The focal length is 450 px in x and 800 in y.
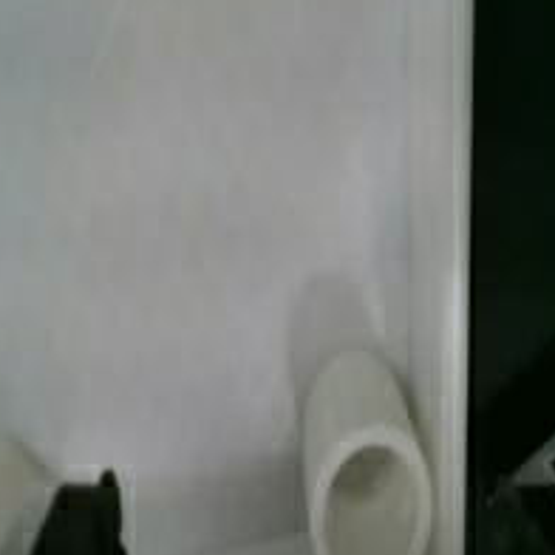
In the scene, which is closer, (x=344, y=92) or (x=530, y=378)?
(x=344, y=92)

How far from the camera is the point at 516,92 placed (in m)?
0.129

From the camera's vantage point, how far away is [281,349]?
136 mm

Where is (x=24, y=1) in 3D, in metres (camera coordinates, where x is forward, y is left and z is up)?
(0.115, 0.065, 0.040)

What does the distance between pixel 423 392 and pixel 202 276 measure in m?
0.067

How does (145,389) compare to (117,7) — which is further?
(145,389)

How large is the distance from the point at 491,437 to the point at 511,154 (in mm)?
54

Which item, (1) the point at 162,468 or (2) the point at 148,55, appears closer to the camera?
(2) the point at 148,55

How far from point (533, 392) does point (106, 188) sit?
0.138 metres

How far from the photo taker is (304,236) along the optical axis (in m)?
0.130

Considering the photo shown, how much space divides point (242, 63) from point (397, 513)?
8.4cm

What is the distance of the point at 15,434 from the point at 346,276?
104mm

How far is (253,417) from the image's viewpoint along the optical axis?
140 millimetres

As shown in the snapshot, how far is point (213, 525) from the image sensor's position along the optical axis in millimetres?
146

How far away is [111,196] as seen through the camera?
12.5 cm

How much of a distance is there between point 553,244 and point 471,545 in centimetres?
6.4

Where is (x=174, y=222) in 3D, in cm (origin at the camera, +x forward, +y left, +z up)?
(12.7, 2.9, 0.9)

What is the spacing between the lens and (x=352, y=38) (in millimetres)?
121

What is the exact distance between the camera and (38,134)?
0.121m

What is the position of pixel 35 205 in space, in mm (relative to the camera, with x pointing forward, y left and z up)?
(124, 67, 11)

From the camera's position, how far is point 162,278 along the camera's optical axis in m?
0.130
